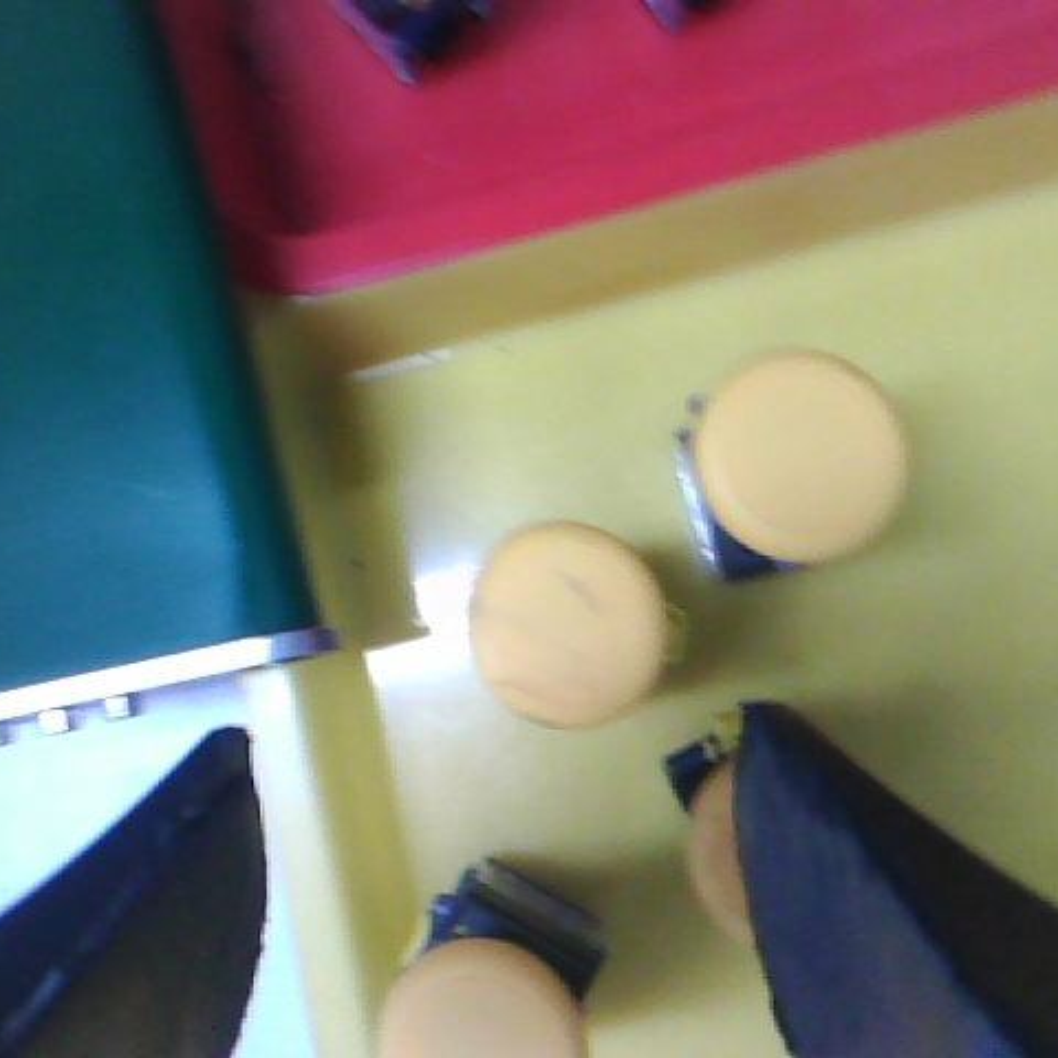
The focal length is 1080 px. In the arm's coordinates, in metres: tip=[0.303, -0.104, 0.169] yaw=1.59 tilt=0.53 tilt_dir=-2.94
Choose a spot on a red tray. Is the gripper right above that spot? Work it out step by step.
Red tray: at (569, 111)
Spot straight below the gripper: (575, 735)
Offset right in the image ≈ 0.004 m
Offset up in the image ≈ 0.157 m
Image right, in the arm's axes = (cos(yaw), sin(yaw)) = (cos(1.59), sin(1.59)) = (-0.019, 1.000)
Image up, in the arm's axes = (-sin(yaw), cos(yaw)) = (-1.000, -0.019)
Move = offset right * image right + offset up * image up = 0.004 * (-0.019, 1.000) + 0.157 * (-1.000, -0.019) = (-0.157, 0.001) m
Goal = tip + move = (0.303, -0.104) + (-0.157, 0.001) = (0.146, -0.103) m
Distance to move = sqrt((-0.157)^2 + 0.001^2) = 0.157 m
Lined up (within 0.02 m)? 0.157 >= 0.02, so no
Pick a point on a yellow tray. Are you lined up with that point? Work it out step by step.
Yellow tray: at (1001, 263)
Spot straight below the gripper: (575, 735)
Offset right in the image ≈ 0.108 m
Offset up in the image ≈ 0.113 m
Image right, in the arm's axes = (cos(yaw), sin(yaw)) = (cos(1.59), sin(1.59)) = (-0.019, 1.000)
Image up, in the arm's axes = (-sin(yaw), cos(yaw)) = (-1.000, -0.019)
Move = offset right * image right + offset up * image up = 0.108 * (-0.019, 1.000) + 0.113 * (-1.000, -0.019) = (-0.115, 0.106) m
Goal = tip + move = (0.303, -0.104) + (-0.115, 0.106) = (0.188, 0.002) m
Distance to move = sqrt((-0.115)^2 + 0.106^2) = 0.156 m
Lined up (within 0.02 m)? 0.156 >= 0.02, so no
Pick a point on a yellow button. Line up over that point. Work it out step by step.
Yellow button: at (799, 439)
Spot straight below the gripper: (575, 735)
Offset right in the image ≈ 0.046 m
Offset up in the image ≈ 0.056 m
Image right, in the arm's axes = (cos(yaw), sin(yaw)) = (cos(1.59), sin(1.59)) = (-0.019, 1.000)
Image up, in the arm's axes = (-sin(yaw), cos(yaw)) = (-1.000, -0.019)
Move = offset right * image right + offset up * image up = 0.046 * (-0.019, 1.000) + 0.056 * (-1.000, -0.019) = (-0.057, 0.045) m
Goal = tip + move = (0.303, -0.104) + (-0.057, 0.045) = (0.246, -0.059) m
Distance to move = sqrt((-0.057)^2 + 0.045^2) = 0.073 m
Already lined up (within 0.02 m)? 0.073 >= 0.02, so no
